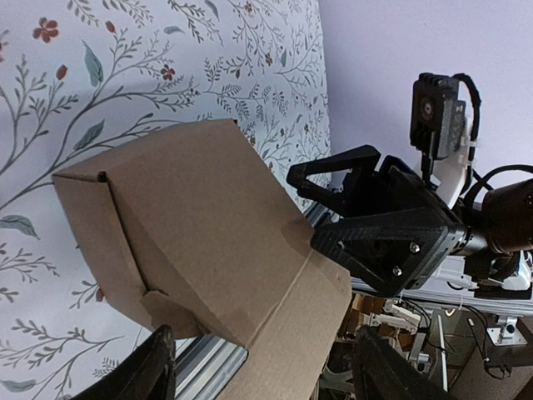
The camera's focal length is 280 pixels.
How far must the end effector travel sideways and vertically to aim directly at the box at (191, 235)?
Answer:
You'd go 3.3 cm to the left and 1.8 cm up.
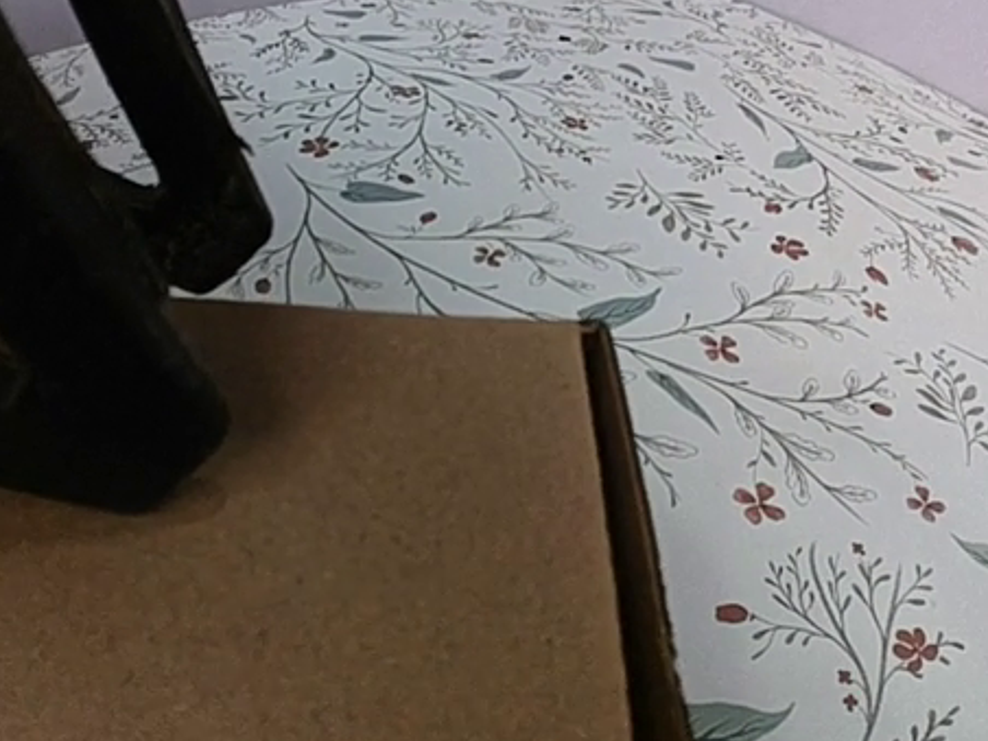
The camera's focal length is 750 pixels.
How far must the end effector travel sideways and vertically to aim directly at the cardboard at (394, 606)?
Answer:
You'd go 0.7 cm to the left and 4.2 cm up.
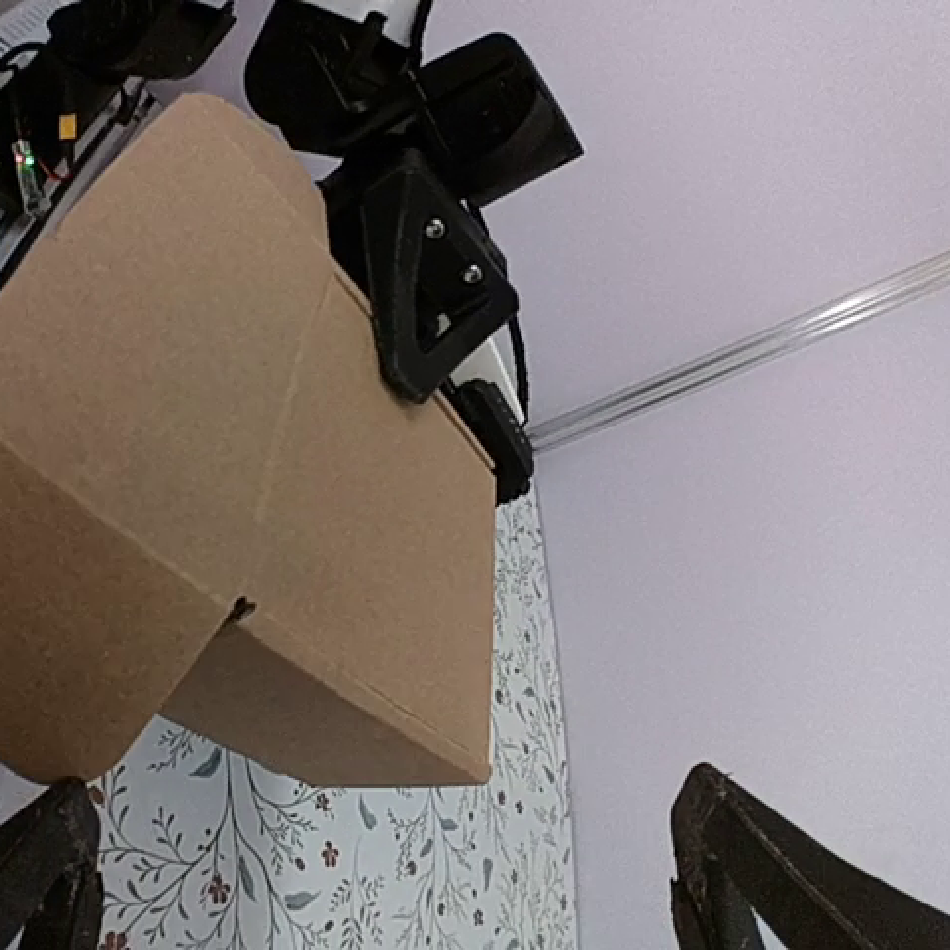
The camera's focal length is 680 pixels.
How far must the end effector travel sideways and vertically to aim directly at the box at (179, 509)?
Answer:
You'd go 3.2 cm to the left and 3.9 cm up.
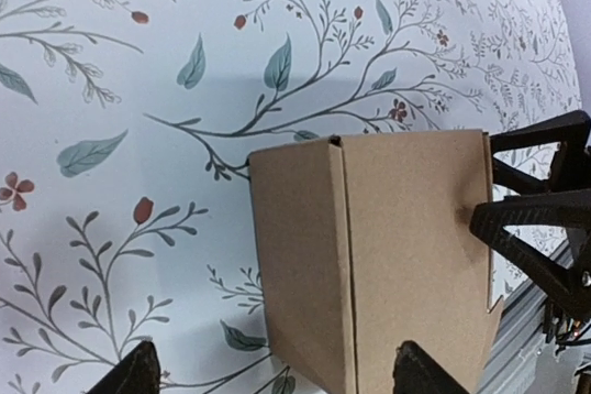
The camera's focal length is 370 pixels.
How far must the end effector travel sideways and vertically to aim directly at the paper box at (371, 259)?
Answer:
You'd go 3.4 cm to the right and 0.3 cm up.
